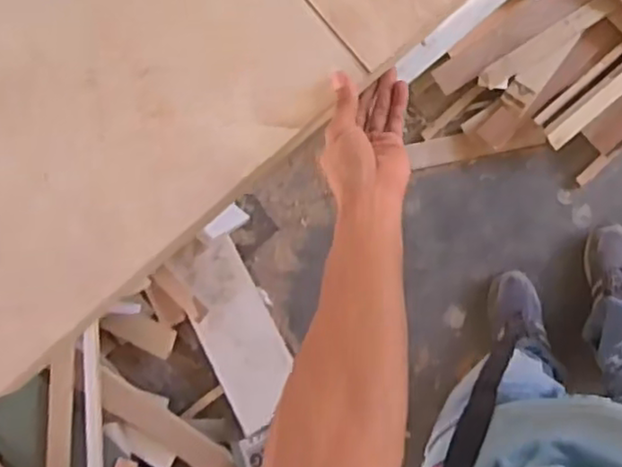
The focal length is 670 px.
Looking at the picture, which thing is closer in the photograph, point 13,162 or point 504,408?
point 504,408

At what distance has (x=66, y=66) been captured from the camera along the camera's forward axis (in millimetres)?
685

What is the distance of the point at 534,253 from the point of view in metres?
1.313

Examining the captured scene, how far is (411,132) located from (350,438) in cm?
97.7

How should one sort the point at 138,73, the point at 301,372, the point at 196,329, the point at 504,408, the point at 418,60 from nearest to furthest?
the point at 301,372
the point at 504,408
the point at 138,73
the point at 418,60
the point at 196,329

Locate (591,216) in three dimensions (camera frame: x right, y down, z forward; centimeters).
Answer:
(56.1, -3.0, 128.0)

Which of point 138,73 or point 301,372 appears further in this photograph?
point 138,73

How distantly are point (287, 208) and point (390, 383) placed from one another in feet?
3.333

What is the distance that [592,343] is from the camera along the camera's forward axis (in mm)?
1156

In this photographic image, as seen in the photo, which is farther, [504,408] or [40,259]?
[40,259]

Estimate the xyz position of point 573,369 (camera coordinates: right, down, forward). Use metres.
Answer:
(0.506, 0.261, 1.271)

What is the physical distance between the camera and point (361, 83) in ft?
2.044

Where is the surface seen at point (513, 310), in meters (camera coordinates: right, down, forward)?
(0.386, 0.144, 1.253)

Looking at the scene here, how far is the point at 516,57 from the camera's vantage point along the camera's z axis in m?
1.238

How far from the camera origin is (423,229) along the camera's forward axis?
1377 millimetres

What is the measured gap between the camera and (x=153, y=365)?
1535mm

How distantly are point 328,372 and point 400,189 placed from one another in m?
0.180

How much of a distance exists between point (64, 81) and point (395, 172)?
0.338 meters

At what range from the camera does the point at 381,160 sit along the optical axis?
595mm

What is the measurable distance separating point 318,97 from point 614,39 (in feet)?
2.766

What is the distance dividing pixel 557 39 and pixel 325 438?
1.033m

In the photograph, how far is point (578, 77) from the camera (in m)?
1.227

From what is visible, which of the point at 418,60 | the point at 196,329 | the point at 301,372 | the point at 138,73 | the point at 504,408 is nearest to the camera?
the point at 301,372
